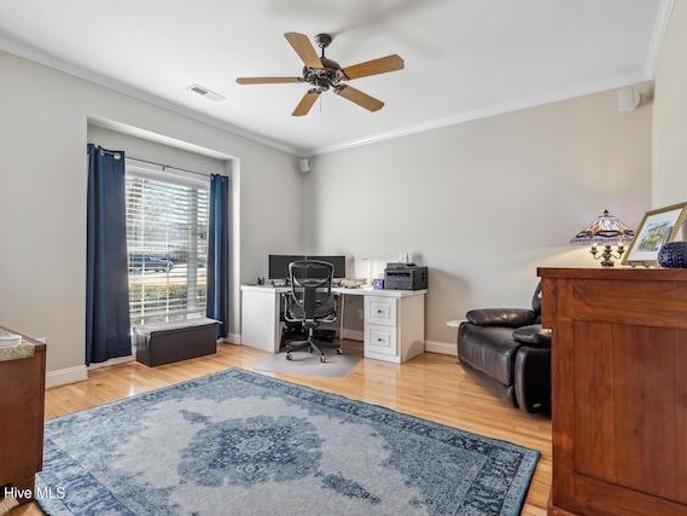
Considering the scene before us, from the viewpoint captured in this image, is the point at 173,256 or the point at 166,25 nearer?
the point at 166,25

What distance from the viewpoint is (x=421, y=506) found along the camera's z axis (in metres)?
1.52

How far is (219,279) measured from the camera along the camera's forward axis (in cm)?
444

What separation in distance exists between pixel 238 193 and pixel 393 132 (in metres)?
2.09

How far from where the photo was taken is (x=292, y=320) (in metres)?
3.93

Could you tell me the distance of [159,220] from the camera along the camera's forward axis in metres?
4.02

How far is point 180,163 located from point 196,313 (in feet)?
5.91

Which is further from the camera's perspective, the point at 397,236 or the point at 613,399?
the point at 397,236

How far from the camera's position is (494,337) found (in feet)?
8.94

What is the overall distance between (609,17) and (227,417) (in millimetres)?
3630

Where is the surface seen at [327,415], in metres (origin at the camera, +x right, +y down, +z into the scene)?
(-0.11, 1.06, 2.40)

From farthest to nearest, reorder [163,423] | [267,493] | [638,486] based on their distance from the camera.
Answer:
[163,423]
[267,493]
[638,486]

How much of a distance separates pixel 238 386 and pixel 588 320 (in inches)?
101

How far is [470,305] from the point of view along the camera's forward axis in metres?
3.92

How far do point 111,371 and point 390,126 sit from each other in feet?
12.9

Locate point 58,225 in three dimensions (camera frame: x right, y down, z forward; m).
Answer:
(-2.38, -0.27, 2.96)

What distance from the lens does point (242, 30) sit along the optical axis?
2.52 metres

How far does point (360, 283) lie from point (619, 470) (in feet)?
11.1

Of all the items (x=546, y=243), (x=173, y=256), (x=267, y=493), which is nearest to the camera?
(x=267, y=493)

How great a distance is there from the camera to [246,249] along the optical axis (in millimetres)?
4591

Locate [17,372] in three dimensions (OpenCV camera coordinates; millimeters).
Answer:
(-1446, 508, 1574)

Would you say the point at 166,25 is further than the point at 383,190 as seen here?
No

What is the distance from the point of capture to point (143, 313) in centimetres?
388
